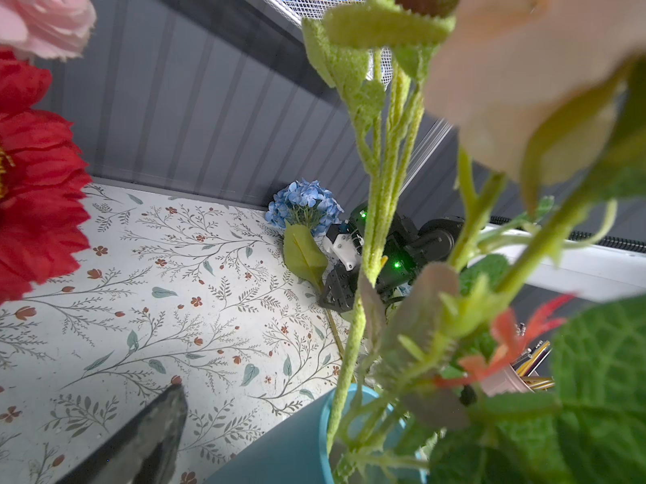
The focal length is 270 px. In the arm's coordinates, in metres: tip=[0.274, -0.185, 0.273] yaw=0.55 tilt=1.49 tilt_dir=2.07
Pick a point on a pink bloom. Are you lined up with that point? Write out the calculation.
Pink bloom: at (46, 27)
Where the gripper would land if it went straight down: (317, 399)
Offset right in the picture: about -0.133 m
Offset up in the picture: about 0.068 m
Picture right, in the arm's axes = (cos(yaw), sin(yaw)) = (cos(0.55), sin(0.55)) = (0.853, 0.523)
Picture up, in the arm's axes = (-sin(yaw), cos(yaw)) = (-0.523, 0.853)
Move = offset right * picture right + offset up * picture up = -0.133 * (0.853, 0.523) + 0.068 * (-0.523, 0.853) = (-0.149, -0.012) m
New position = tip + move = (0.274, -0.185) + (-0.149, -0.012) = (0.125, -0.197) m
Length of the move = sqrt((-0.149)^2 + (-0.012)^2) = 0.149 m
Lined up (within 0.02 m)? 0.149 >= 0.02, so no
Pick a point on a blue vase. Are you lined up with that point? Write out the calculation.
Blue vase: at (285, 457)
Where the gripper would land if it went straight down: (317, 399)
Offset right in the picture: about 0.022 m, after correcting for the viewing angle (in raw pixels, the point is left of the landing spot)
Offset up in the picture: about 0.012 m, after correcting for the viewing angle (in raw pixels, the point is below the landing spot)
Picture right, in the arm's axes = (cos(yaw), sin(yaw)) = (cos(0.55), sin(0.55)) = (0.853, 0.523)
Picture up, in the arm's axes = (-sin(yaw), cos(yaw)) = (-0.523, 0.853)
Move = offset right * picture right + offset up * picture up = 0.022 * (0.853, 0.523) + 0.012 * (-0.523, 0.853) = (0.012, 0.022) m
New position = tip + move = (0.274, -0.185) + (0.012, 0.022) = (0.286, -0.163) m
Length of the move = sqrt(0.012^2 + 0.022^2) = 0.025 m
Lined up (within 0.02 m)? 0.025 >= 0.02, so no
